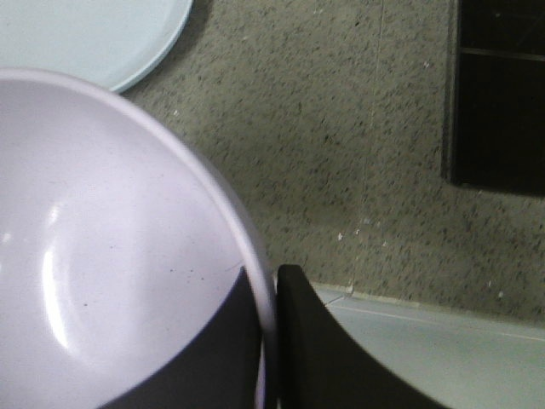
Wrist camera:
- How far is the spot at pixel column 169, row 181 from where the picture was taken in centimeters? Say it as you would aloud.
- Fourteen centimetres
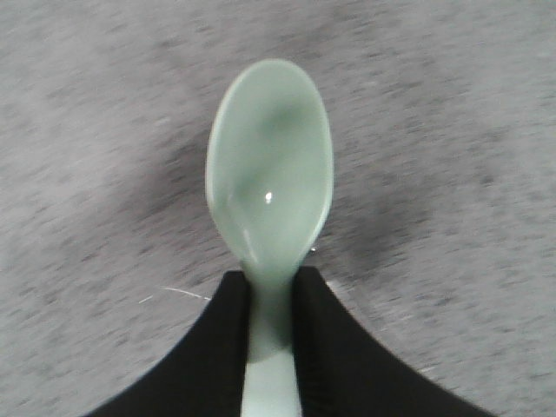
- How far is the spot at pixel column 283, row 166 from where the picture was taken in centimeters? Say it as you would aloud.
- Eleven centimetres
